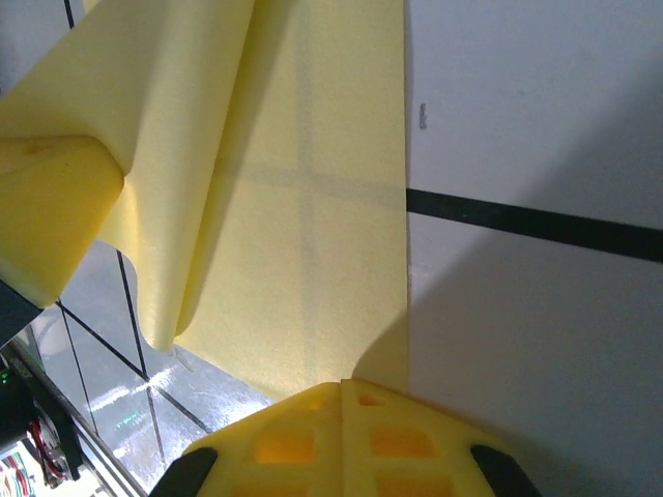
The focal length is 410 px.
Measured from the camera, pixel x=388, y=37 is 6 cm away.
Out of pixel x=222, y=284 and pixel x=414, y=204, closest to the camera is pixel x=414, y=204.
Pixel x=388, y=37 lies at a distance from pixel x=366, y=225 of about 3 cm.
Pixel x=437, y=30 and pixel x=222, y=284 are 8 cm apart.
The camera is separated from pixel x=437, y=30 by 6 cm.
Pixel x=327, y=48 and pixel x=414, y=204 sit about 3 cm from each other.
